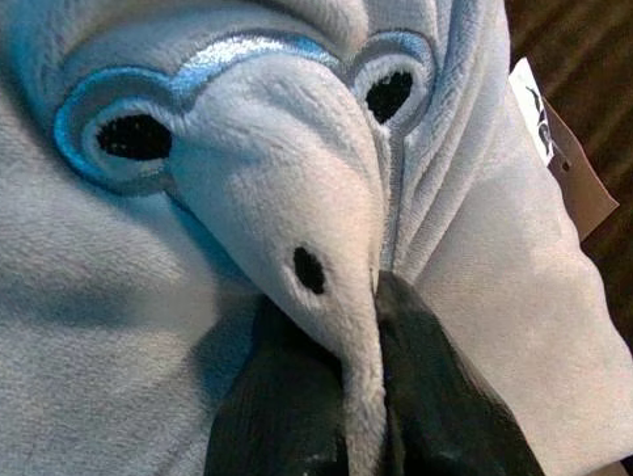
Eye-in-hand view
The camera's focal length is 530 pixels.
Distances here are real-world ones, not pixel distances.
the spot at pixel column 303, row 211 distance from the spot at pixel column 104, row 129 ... 3 cm.
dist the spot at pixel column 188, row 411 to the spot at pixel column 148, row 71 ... 5 cm.
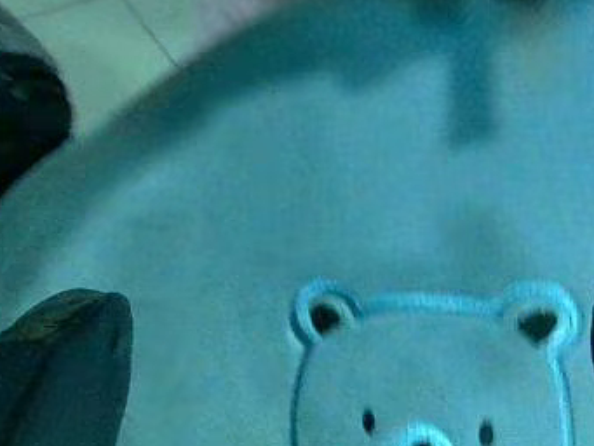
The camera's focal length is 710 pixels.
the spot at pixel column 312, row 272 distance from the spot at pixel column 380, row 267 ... 2 cm.
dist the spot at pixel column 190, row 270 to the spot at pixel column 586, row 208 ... 12 cm.
